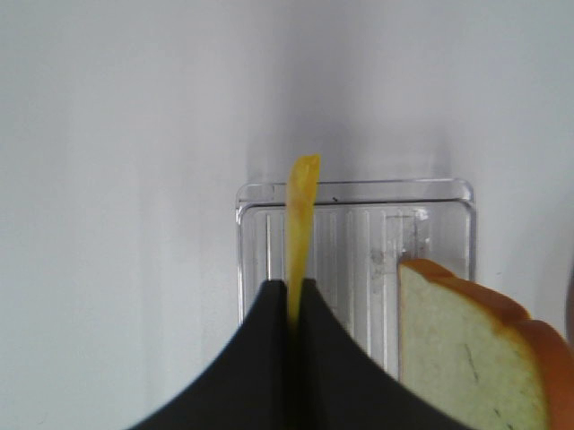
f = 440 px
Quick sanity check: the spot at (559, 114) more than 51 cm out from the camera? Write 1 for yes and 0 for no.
0

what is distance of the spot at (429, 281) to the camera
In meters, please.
0.253 m

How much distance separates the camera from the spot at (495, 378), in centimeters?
19.7 cm

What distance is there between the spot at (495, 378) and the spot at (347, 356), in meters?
0.152 m

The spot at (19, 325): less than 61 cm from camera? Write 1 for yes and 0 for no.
1

